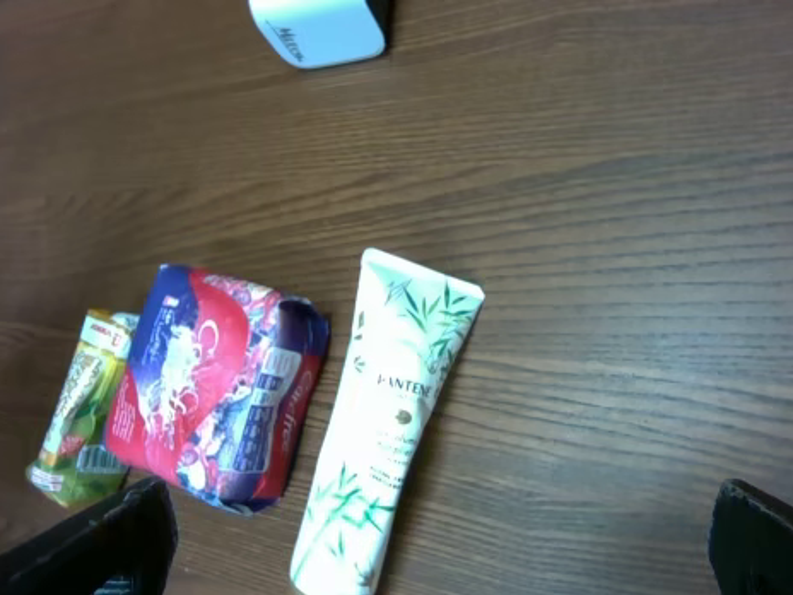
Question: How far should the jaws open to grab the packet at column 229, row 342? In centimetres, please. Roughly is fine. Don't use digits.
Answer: Eleven centimetres

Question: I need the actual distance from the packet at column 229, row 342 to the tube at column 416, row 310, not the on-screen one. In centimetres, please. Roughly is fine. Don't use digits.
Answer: Eleven centimetres

